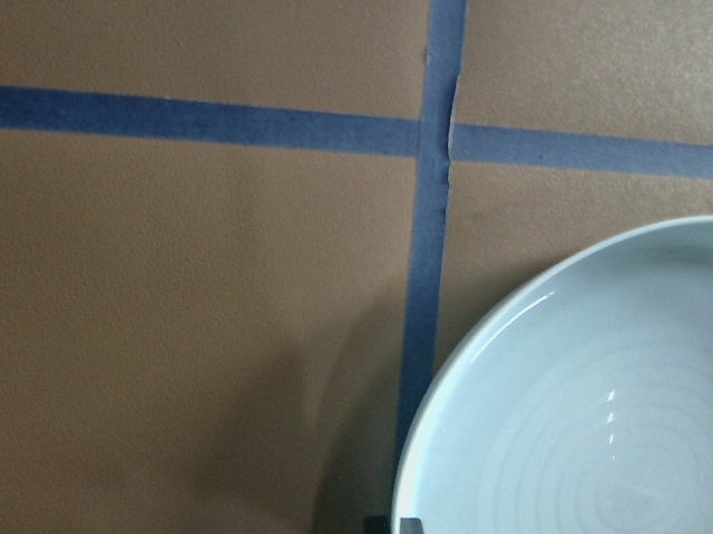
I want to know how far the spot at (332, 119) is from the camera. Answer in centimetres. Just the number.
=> 14.5
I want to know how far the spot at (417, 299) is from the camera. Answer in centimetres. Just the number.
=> 15.9
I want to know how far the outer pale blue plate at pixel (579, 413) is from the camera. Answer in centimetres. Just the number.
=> 16.8
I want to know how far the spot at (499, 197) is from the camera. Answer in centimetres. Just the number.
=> 15.9
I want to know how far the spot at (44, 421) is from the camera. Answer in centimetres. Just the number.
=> 14.4
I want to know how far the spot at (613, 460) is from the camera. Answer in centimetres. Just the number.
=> 17.2
